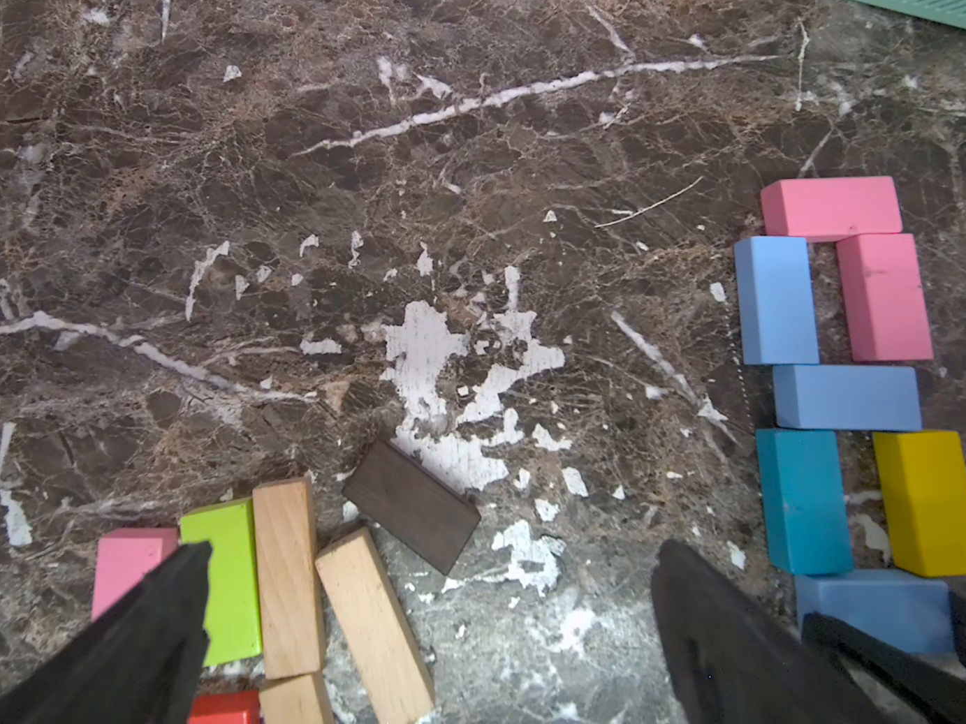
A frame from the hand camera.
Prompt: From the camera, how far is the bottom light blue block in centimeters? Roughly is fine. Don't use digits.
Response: Twenty-one centimetres.

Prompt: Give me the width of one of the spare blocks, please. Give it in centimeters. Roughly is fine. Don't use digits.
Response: Three centimetres.

